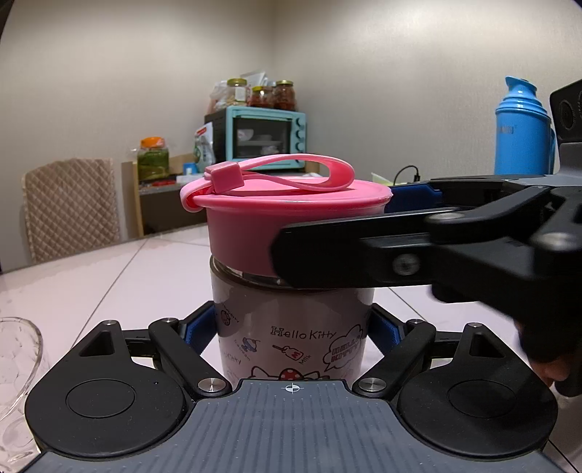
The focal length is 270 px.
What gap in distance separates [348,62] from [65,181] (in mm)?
1318

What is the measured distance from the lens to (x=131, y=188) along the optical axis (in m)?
0.975

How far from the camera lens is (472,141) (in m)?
0.783

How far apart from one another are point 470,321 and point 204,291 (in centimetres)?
31.5

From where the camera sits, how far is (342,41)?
3.389ft

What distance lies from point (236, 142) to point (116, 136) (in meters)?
0.566

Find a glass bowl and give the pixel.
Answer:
[15,364]

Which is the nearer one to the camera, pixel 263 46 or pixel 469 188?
pixel 469 188

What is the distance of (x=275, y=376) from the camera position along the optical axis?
0.342ft

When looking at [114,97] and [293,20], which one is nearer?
[114,97]

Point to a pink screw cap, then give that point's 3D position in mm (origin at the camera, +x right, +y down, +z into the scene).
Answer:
(276,215), at (-5, -8, 85)

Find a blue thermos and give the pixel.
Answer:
(522, 127)

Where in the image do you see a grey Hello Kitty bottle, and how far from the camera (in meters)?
(291, 328), 0.097 meters

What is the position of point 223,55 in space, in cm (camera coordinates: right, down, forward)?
(-36.5, -98.2, 118.5)

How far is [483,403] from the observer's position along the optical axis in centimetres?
4.7

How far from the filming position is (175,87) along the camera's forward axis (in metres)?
1.086

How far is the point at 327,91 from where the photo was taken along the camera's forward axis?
46.19 inches

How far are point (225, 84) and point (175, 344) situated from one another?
1.261m

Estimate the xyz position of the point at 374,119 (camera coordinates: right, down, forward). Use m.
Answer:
(0.350, -0.512, 1.045)

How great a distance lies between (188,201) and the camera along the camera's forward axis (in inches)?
3.96

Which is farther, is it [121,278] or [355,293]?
[121,278]
